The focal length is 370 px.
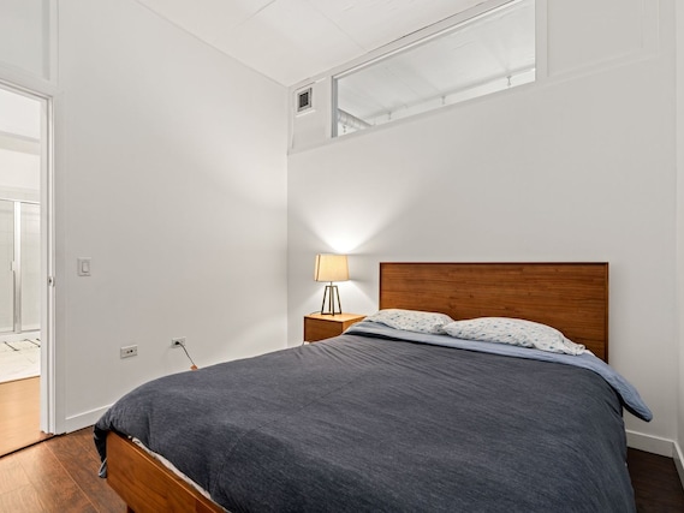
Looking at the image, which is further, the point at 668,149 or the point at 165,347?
the point at 165,347

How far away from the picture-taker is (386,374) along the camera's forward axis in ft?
5.47

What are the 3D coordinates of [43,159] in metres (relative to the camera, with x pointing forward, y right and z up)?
(2.38, -1.93, 0.63)

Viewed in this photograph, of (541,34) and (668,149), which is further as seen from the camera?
(541,34)

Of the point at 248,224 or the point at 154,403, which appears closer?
the point at 154,403

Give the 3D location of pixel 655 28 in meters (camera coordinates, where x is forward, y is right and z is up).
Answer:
(2.14, 1.82, 1.32)

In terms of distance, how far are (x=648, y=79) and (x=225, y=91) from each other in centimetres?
322

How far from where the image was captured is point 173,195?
305cm

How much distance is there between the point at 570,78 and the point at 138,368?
144 inches

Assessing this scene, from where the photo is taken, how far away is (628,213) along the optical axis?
2193mm

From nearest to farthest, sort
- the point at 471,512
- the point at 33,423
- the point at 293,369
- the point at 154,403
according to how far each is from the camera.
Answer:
the point at 471,512, the point at 154,403, the point at 293,369, the point at 33,423

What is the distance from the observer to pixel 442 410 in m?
1.26

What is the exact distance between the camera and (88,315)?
2514 mm

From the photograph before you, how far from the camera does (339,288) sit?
3.63 m

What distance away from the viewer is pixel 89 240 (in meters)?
2.52

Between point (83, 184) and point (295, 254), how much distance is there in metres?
2.01

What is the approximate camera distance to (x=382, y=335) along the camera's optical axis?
2475 mm

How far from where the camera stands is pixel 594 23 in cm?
233

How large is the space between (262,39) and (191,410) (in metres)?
3.13

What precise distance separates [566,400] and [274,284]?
3032 mm

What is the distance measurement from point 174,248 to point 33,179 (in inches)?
148

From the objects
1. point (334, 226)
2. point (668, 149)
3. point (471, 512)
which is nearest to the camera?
point (471, 512)

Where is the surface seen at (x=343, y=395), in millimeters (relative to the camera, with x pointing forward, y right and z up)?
(1397, 4, -529)
